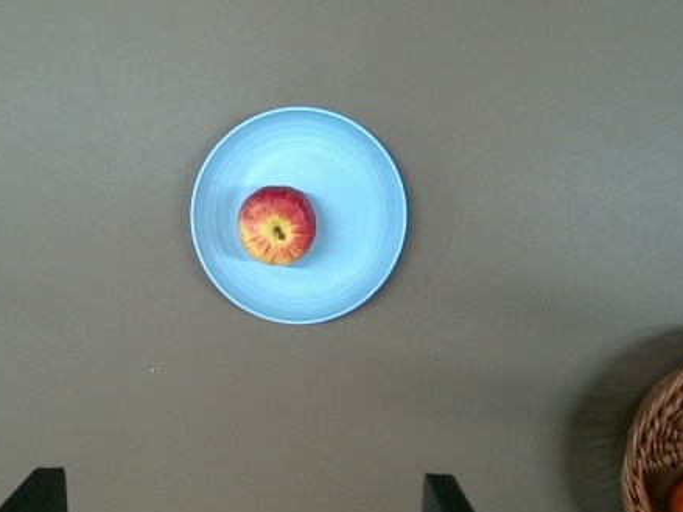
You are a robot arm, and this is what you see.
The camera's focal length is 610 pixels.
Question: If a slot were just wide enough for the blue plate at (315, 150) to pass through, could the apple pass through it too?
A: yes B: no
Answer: A

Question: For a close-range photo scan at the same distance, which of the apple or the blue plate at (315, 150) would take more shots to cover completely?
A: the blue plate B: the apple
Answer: A

